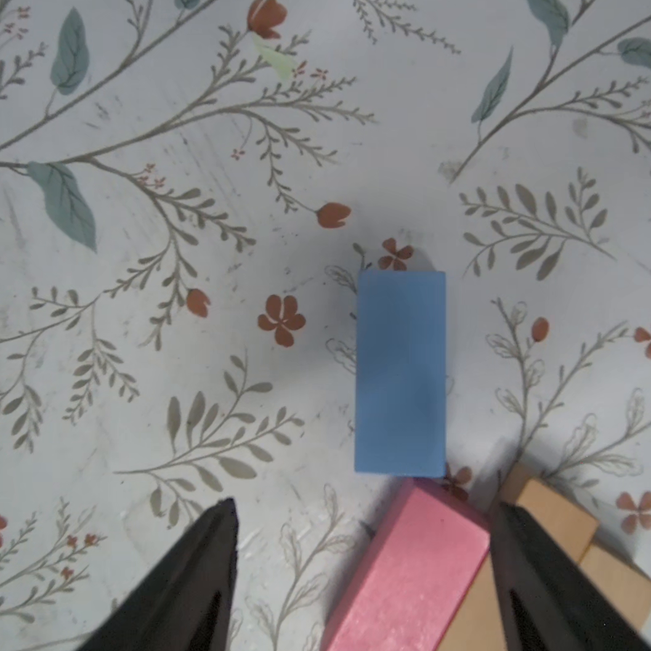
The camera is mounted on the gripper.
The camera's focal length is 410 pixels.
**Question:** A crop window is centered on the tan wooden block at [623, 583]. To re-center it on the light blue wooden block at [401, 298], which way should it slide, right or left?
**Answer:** left

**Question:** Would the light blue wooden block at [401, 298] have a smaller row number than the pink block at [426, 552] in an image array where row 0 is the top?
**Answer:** yes

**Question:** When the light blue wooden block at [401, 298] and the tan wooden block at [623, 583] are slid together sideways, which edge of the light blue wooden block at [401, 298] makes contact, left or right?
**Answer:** right

